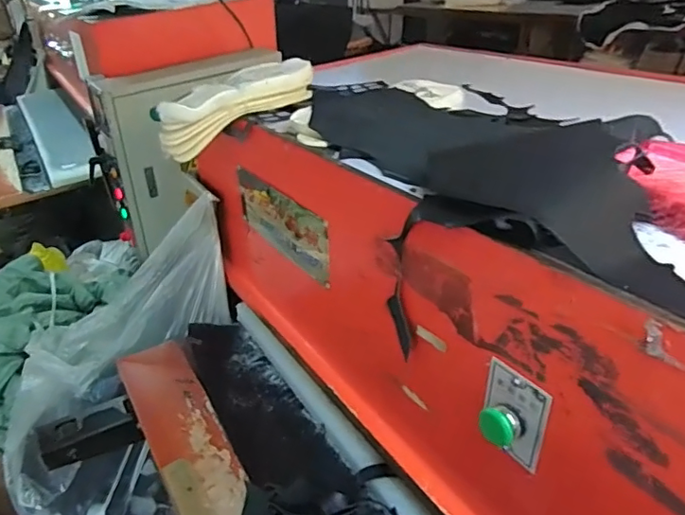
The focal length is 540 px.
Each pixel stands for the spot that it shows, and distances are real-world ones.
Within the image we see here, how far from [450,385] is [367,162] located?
26.7 cm

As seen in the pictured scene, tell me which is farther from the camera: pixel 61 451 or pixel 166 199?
pixel 166 199

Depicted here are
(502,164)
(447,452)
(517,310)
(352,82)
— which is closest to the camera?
(517,310)

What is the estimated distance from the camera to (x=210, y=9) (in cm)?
151.1

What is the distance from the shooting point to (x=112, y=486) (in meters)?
0.948

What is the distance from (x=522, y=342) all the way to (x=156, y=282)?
2.395 ft

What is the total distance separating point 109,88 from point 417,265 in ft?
3.473

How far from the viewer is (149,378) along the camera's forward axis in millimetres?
890

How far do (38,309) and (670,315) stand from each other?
4.424ft

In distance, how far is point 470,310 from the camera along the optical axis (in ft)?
1.728

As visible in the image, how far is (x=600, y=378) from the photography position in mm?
431

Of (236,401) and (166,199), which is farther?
(166,199)

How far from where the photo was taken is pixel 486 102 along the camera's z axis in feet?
2.784

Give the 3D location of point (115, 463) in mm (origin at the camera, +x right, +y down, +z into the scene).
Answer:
(-419, 383, 941)

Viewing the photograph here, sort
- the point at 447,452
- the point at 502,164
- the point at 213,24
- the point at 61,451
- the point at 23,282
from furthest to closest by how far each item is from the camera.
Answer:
the point at 213,24, the point at 23,282, the point at 61,451, the point at 447,452, the point at 502,164

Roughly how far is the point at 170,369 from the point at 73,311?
24.25 inches

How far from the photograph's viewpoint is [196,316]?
100.5cm

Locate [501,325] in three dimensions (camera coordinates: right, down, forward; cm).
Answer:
(13.0, 5.8, 49.8)

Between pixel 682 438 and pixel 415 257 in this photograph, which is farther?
pixel 415 257

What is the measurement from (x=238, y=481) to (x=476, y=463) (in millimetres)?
302

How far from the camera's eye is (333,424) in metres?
0.803

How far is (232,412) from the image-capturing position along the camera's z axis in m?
0.826

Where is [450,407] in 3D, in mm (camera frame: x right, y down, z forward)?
(114, 167, 636)
